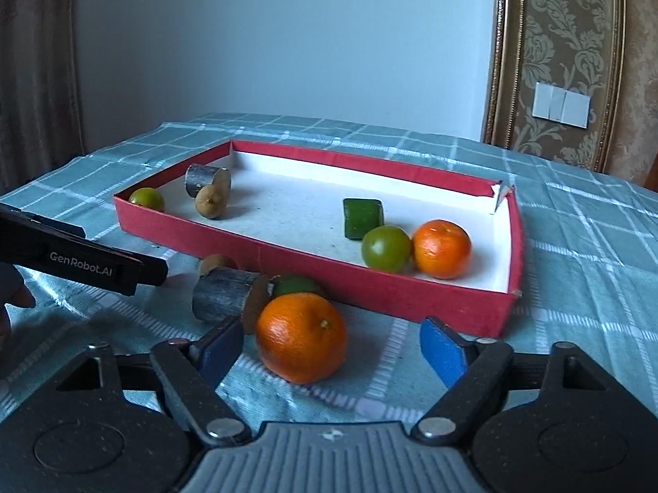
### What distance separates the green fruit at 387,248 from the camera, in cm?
Approx. 23.6 centimetres.

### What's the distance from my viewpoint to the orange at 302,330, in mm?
Approx. 152 millimetres.

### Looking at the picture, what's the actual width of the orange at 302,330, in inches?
Approx. 1.6 inches.

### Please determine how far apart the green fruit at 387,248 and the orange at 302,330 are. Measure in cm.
Approx. 10.3 centimetres.

